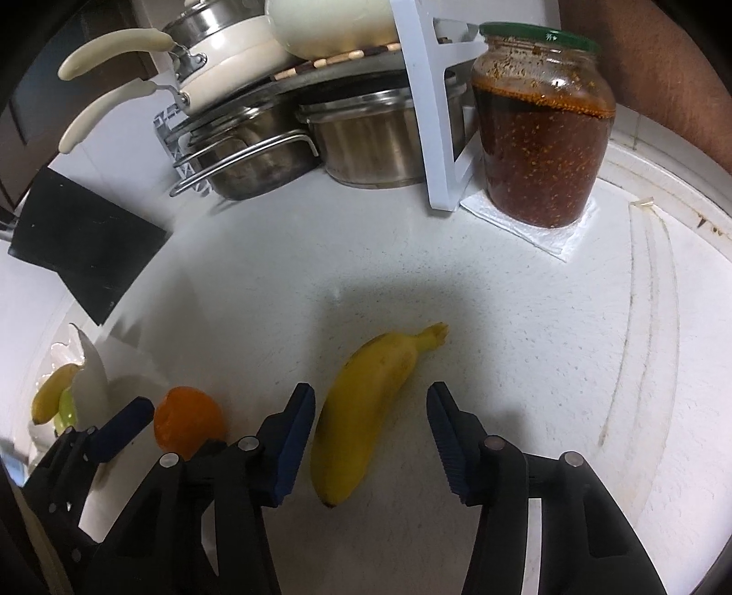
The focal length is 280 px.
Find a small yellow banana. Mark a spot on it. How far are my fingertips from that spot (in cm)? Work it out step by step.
Where the fingertips would meet: at (372, 392), depth: about 12.9 cm
Small yellow banana: at (369, 381), depth: about 11.8 cm
Forward = object depth - fingertip depth = 11.8 - 12.9 = -1.1 cm
Right of the fingertips: about -0.1 cm
Down from the fingertips: about -0.8 cm
Straight-line distance = sqrt(forward^2 + right^2 + down^2) = sqrt((-1.1)^2 + (-0.1)^2 + (-0.8)^2) = 1.4 cm
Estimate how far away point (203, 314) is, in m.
0.210
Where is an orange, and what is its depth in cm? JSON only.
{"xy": [189, 418], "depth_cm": 11.9}
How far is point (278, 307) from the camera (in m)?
0.192
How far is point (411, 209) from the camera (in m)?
0.220
